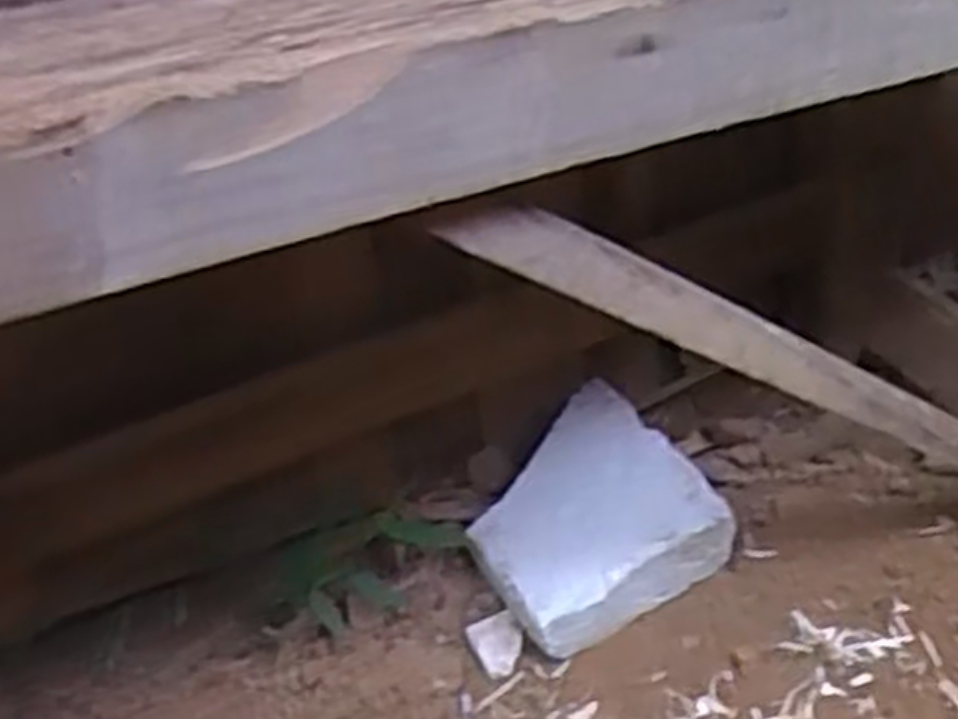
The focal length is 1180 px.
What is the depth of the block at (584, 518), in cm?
108.1
